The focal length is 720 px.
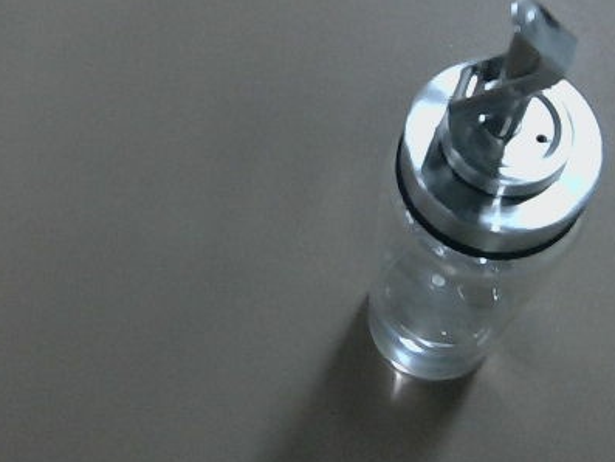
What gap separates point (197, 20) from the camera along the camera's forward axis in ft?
1.259

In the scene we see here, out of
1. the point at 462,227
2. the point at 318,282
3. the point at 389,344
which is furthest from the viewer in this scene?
the point at 318,282

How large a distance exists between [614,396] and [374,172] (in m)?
0.150

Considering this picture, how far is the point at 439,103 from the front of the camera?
0.178 metres

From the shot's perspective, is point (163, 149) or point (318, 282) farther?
point (163, 149)

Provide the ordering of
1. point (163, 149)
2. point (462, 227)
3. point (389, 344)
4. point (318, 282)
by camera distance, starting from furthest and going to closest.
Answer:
point (163, 149) → point (318, 282) → point (389, 344) → point (462, 227)

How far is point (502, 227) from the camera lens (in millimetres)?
170

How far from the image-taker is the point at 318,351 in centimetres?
32.3

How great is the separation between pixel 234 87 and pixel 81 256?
111mm

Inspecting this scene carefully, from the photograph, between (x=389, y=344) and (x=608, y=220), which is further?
(x=608, y=220)

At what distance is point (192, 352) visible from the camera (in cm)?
32.6

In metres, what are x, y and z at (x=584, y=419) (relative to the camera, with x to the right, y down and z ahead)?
(0.121, 0.082, 0.306)

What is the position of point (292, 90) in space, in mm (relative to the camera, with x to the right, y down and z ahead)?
(-8, -72, 367)

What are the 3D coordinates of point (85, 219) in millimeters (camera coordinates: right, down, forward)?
(-103, -6, 349)

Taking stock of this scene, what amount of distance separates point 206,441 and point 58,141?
0.533 feet

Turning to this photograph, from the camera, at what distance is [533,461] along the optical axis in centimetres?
30.2

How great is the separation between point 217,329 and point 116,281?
5.2 cm

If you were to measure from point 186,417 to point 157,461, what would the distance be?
2.0cm

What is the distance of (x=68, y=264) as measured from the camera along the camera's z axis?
342 millimetres

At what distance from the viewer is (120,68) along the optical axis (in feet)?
1.233

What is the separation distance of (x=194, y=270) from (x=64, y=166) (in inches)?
3.32

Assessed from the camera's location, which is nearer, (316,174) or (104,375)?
(104,375)

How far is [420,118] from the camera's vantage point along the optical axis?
0.179 meters
